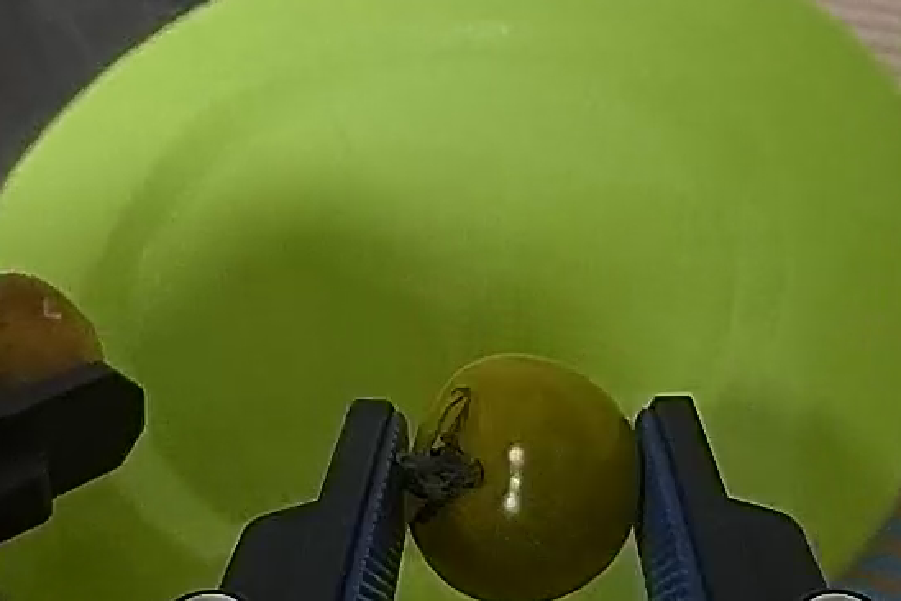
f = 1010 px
From where the picture was taken, the yellow-green tomato at 527,480 is about 0.105 meters away.
The yellow-green tomato at 527,480 is roughly 0.026 meters across.
